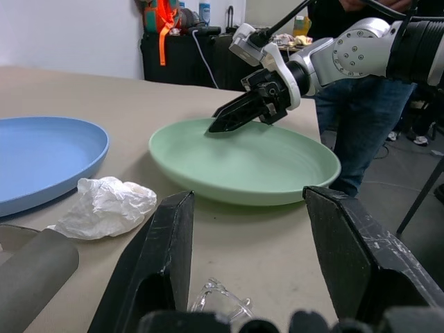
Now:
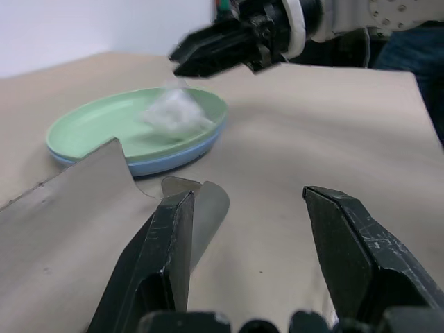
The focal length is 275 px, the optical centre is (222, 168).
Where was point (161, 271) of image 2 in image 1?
on the gripper
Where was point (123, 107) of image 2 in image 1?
[2, 134]
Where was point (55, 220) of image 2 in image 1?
out of view
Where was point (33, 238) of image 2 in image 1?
out of view
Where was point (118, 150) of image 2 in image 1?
out of view
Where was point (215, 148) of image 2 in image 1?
hidden
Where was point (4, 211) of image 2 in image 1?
out of view
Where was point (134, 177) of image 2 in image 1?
out of view
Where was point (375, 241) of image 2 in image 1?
on the gripper
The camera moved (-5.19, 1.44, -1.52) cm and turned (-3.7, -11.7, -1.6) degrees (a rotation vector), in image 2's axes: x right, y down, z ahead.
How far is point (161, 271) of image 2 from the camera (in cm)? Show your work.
Same point in image 1: it moves with the camera, so can't triangulate
Depth by eye ≈ 6.1 cm
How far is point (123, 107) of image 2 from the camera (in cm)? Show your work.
Same point in image 1: (2, 134)
Lens distortion: too large to triangulate
Depth by eye ≈ 37.1 cm
